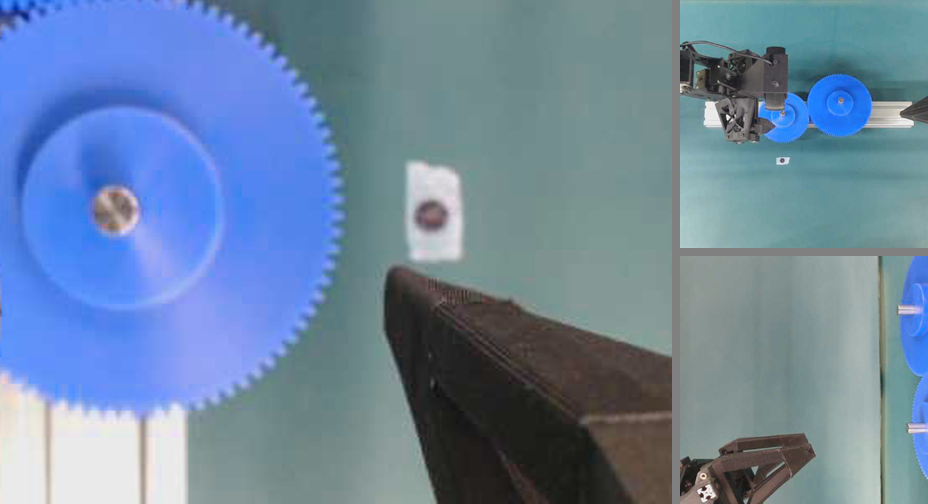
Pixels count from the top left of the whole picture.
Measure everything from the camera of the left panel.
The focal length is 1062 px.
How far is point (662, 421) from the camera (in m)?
0.096
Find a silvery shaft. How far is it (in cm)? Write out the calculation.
Location: (117, 208)
Edges: (115, 186), (115, 234)
Size in the image = 234 - 186 = 48 px
True size ≈ 1.3 cm
Distance from the camera = focal length · true size / size in the image = 1062 · 1.3 / 48 = 28.8 cm
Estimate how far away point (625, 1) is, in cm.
35.6
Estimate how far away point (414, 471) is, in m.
0.365
